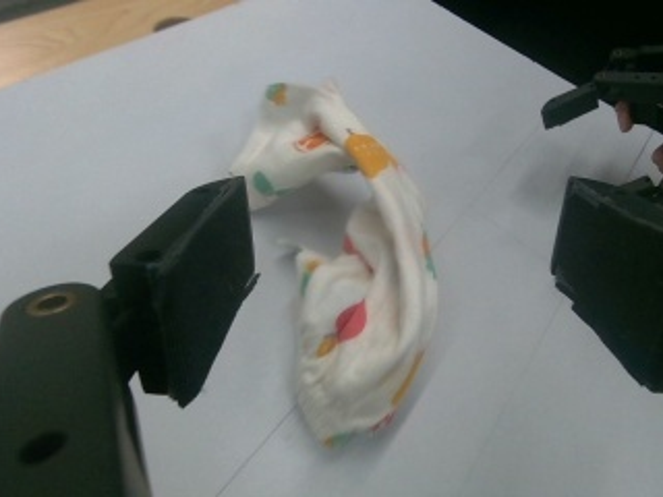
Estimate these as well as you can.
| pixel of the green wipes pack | not in this picture |
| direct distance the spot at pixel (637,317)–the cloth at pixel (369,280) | 6.2 in |
